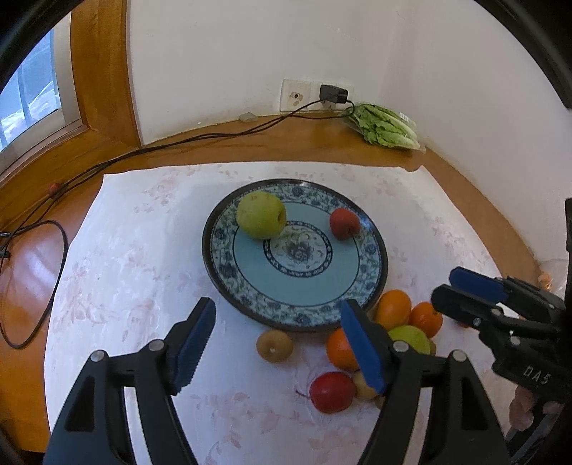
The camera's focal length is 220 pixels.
- How wide does the hand have to open to take the green apple near (261,214)? Round it.
- 4 centimeters
- Compare the depth of the green apple near (261,214) and the big green fruit near (412,334). Which is farther?
- The green apple
- Between the blue patterned plate near (290,281) and the green apple near (261,214), what's the distance? Round it.
- 6 centimeters
